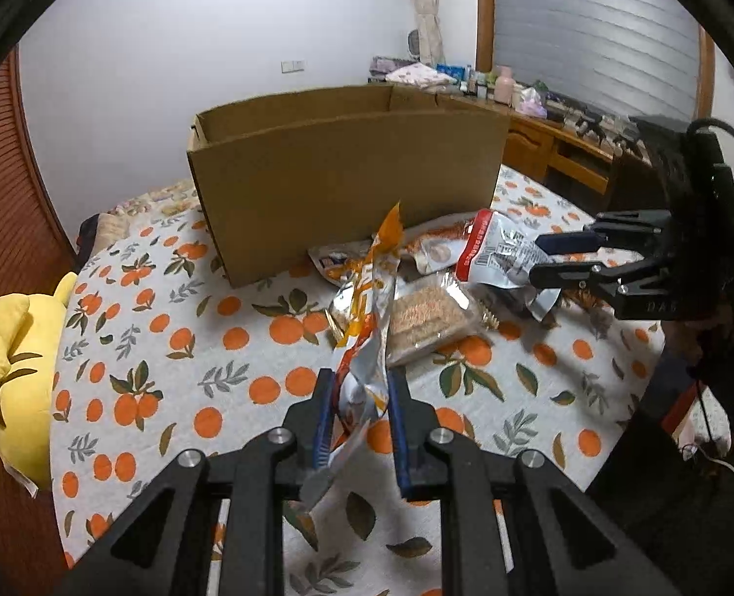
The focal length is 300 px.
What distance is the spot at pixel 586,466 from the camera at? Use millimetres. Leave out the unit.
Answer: 129
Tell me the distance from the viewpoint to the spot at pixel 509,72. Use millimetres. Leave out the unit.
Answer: 1233
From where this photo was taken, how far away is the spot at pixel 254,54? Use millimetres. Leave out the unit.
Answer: 1381
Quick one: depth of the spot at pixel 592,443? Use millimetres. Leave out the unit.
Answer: 140
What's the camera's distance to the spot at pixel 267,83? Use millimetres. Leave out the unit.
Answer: 1579
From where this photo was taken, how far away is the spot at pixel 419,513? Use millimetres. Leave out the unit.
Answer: 124
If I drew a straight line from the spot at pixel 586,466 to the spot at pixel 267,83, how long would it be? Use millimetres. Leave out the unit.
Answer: 2281
